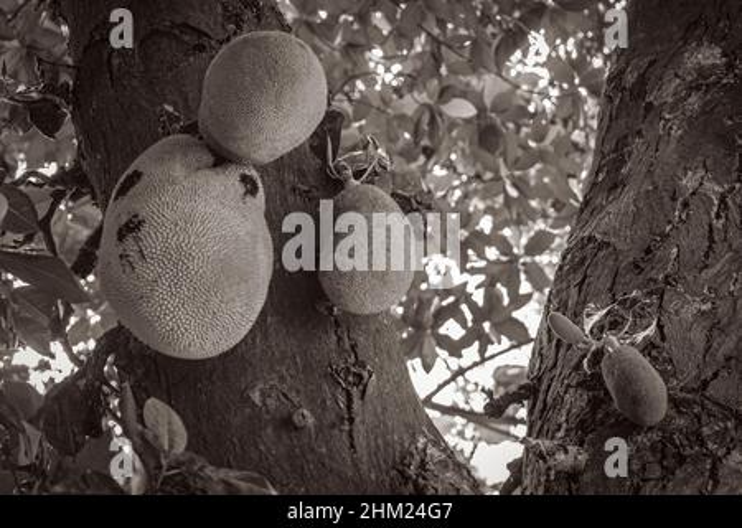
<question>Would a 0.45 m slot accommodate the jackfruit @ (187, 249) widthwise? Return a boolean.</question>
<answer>True</answer>
